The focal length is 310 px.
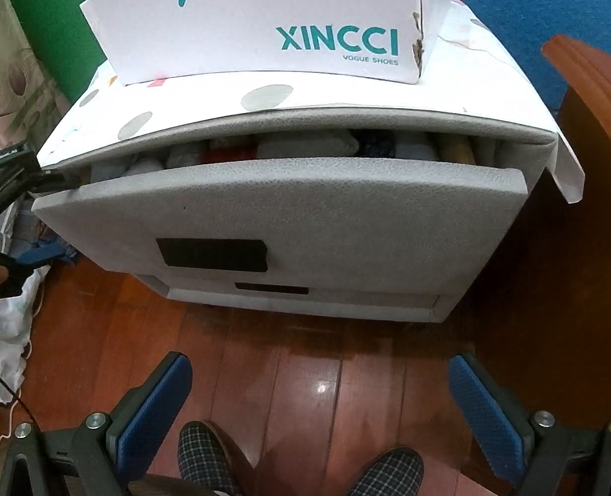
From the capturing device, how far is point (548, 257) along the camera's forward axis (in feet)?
0.873

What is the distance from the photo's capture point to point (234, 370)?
0.548m

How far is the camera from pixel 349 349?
530 millimetres

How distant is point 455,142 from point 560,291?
196 millimetres

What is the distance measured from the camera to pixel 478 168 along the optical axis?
0.150 m

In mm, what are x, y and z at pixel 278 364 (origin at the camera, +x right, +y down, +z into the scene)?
(-52, 216, 540)

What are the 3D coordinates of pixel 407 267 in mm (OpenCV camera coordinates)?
(81, 15, 235)

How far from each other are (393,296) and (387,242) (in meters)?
0.192

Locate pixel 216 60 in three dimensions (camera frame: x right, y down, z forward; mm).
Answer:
(-68, -142, 193)

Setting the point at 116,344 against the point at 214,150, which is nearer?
the point at 214,150

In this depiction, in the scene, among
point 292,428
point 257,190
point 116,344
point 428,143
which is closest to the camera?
point 257,190

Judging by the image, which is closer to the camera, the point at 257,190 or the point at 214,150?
the point at 257,190

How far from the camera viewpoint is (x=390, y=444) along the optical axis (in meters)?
0.429

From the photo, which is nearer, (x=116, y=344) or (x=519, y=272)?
(x=519, y=272)

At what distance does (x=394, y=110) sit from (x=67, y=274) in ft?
3.459

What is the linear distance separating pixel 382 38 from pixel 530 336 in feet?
1.185

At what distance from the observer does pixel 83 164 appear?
0.212 metres

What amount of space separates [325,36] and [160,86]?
16.0cm

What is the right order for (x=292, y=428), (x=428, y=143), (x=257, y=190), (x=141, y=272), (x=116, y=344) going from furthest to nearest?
(x=116, y=344), (x=292, y=428), (x=141, y=272), (x=428, y=143), (x=257, y=190)

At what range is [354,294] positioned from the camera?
385 millimetres

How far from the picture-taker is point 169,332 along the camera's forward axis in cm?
61.3

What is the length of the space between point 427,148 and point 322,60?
0.134m

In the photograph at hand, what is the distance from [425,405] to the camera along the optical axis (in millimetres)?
451
